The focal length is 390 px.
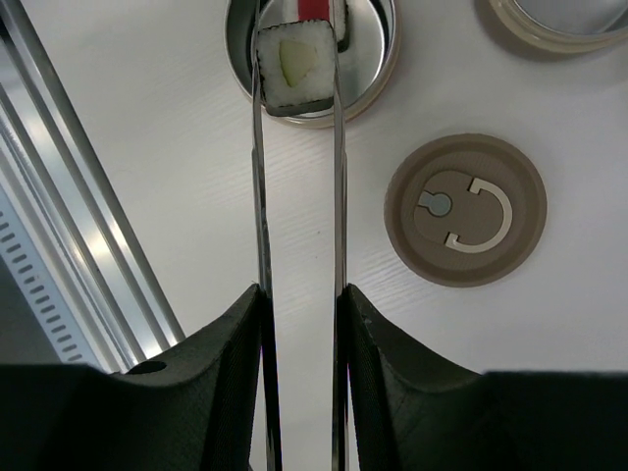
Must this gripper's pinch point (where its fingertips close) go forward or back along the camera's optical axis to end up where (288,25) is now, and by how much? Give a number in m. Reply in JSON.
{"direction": "forward", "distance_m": 0.045}

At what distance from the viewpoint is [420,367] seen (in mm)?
73

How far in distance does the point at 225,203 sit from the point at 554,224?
10.36 inches

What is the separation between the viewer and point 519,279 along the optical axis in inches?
11.99

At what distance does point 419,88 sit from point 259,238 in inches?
6.77

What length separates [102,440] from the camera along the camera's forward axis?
0.036 metres

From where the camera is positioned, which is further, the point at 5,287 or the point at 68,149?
the point at 5,287

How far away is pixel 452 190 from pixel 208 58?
216 mm

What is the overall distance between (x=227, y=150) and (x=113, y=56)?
0.122 meters

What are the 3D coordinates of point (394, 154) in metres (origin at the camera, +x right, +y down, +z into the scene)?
(0.063, -0.065, 0.298)

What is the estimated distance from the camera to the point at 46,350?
38.8 cm

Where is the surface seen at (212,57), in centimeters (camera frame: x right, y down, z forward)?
(-8.0, -14.3, 30.2)

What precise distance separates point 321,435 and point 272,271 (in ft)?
0.545

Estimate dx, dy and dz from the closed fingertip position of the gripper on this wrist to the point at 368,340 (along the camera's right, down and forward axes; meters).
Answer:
(0.016, 0.004, -0.059)

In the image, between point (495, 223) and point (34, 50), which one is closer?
point (495, 223)

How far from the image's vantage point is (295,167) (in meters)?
0.311

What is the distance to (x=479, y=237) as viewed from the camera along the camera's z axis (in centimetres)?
28.7

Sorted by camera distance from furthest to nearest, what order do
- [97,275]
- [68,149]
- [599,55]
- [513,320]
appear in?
[97,275], [68,149], [513,320], [599,55]

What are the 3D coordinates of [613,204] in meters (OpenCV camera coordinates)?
(0.223, -0.025, 0.283)

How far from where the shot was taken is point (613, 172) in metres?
0.278

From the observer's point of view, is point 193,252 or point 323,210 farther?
point 193,252

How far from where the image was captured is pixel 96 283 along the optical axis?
362mm

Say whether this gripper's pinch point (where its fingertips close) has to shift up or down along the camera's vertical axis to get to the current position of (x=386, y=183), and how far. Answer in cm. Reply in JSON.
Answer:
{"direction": "up", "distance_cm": 6.4}

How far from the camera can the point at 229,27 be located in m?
0.249

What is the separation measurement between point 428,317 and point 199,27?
29.7 centimetres

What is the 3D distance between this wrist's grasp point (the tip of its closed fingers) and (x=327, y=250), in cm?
17.4

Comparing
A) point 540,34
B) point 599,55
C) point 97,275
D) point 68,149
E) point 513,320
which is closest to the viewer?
point 540,34
